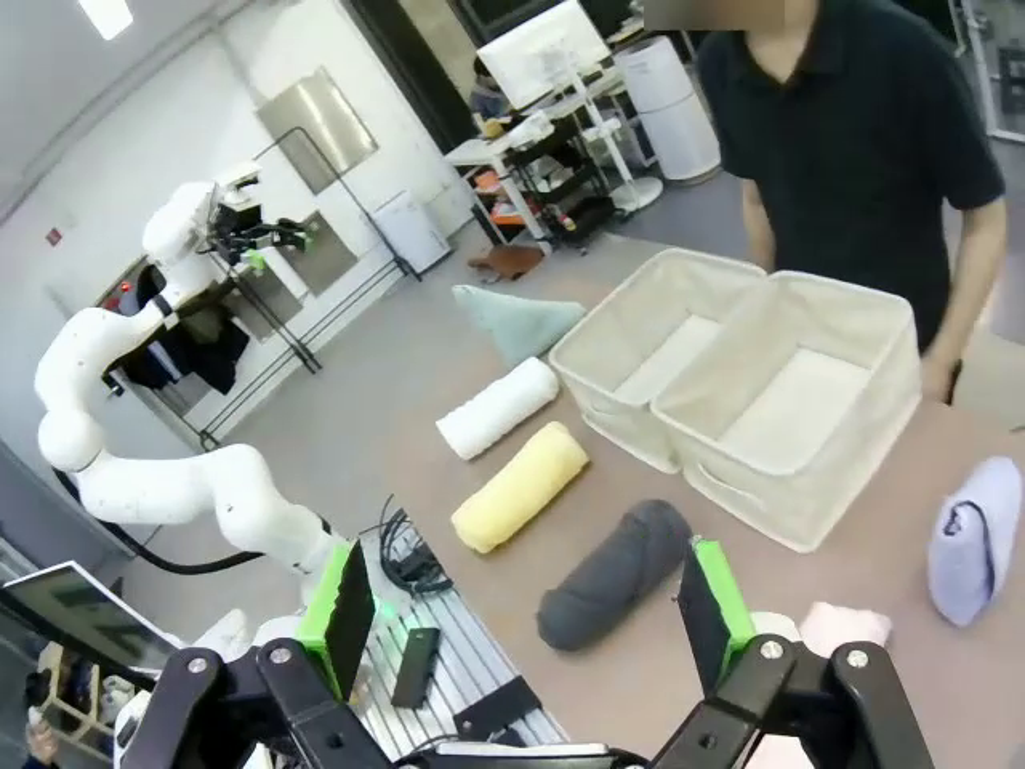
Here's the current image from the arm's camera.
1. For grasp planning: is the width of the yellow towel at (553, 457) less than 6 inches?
Yep.
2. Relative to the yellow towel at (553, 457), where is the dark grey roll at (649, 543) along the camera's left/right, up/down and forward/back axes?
Right 3.8 inches, then down 3.1 inches, then back 7.5 inches.
